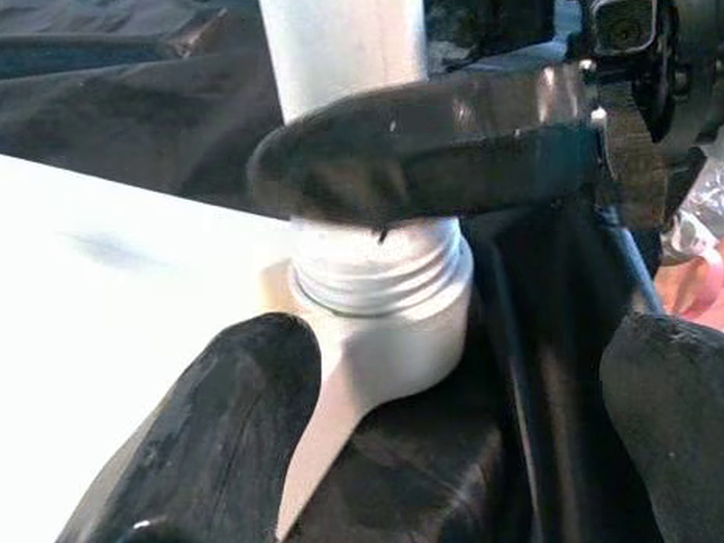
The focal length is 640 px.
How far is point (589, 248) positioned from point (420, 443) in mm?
81

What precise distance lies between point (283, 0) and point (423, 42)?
3.0cm

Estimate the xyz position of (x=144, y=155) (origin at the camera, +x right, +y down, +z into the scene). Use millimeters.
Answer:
(-95, -51, 286)

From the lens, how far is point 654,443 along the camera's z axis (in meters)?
0.081

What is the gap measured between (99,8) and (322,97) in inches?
17.15

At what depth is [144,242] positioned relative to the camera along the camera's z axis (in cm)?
23.7

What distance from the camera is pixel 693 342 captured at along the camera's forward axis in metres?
0.077

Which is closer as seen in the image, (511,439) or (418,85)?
(418,85)

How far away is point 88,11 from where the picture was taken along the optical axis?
1.610 feet

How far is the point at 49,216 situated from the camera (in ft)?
0.838

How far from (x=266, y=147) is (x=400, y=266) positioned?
0.045 metres

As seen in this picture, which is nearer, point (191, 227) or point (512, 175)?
point (512, 175)

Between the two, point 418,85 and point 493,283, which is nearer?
point 418,85

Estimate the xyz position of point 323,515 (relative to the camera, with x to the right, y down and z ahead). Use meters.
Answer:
(-0.009, 0.059, 0.149)

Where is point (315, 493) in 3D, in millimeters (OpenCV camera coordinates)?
(-11, 55, 155)

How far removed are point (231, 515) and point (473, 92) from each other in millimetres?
80

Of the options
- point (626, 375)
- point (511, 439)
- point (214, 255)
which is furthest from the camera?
point (214, 255)

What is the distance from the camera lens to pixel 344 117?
0.391 feet

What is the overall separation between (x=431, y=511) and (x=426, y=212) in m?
0.073

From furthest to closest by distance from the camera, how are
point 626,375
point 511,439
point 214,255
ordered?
point 214,255 → point 511,439 → point 626,375

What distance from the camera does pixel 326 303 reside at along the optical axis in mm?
170

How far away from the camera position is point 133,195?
9.38 inches

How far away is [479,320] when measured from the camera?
0.191 m
